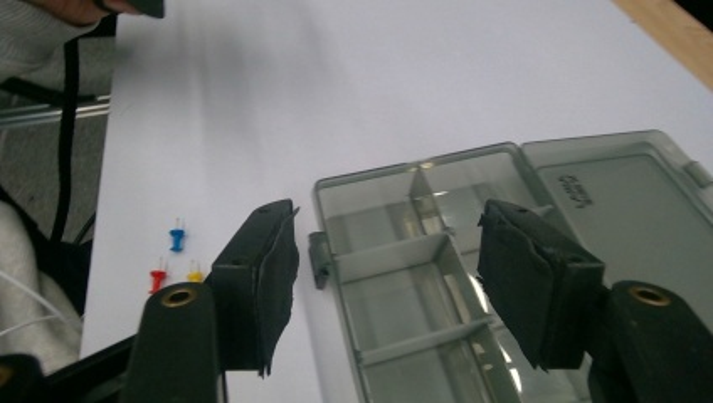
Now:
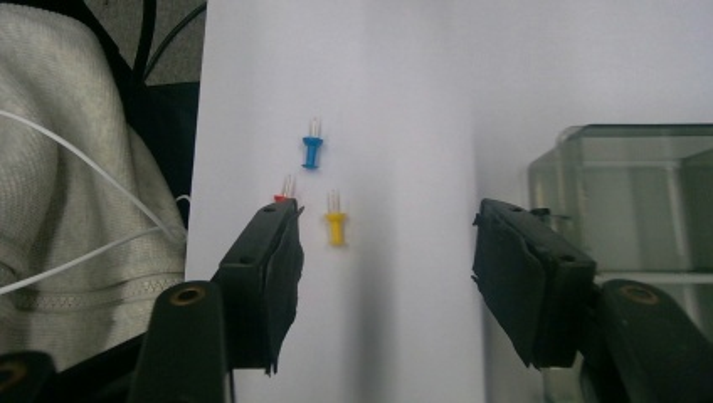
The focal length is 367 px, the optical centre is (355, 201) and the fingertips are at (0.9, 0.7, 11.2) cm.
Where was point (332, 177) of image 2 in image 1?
[192, 253]
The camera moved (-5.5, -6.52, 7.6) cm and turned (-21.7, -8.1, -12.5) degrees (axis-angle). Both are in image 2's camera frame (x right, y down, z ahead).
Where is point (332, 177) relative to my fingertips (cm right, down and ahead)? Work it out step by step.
Match in image 1: (192, 253)
Lens distortion: small
Corrected for the turn = (192, 253) rotated by (21.7, 8.1, 12.5) degrees = (254, 83)
Parallax in y = 83 - 177 = -94 px
Pixels from centre = 83 - 201 = -118 px
Depth = (focal length × move down - pixels from centre × move ahead) / parallax = (367 × (-6.52) - (-118) × 7.6) / (-94) = (-2392.84 - (-896.8)) / (-94) = -1496.04 / (-94) = 15.9 cm
Right of the camera = (x - centre x) × depth / focal length = (332 - 355) × 15.9 / 367 = -1.0 cm
Down from the camera = (y - centre y) × depth / focal length = (177 - 201) × 15.9 / 367 = -1.0 cm
Offset = (right, down, depth) - fingertips = (-1.0, -1.0, 15.9) - (0.9, 0.7, 11.2) = (-1.9, -1.7, 4.7) cm
Would closing now pinch that exact spot? no
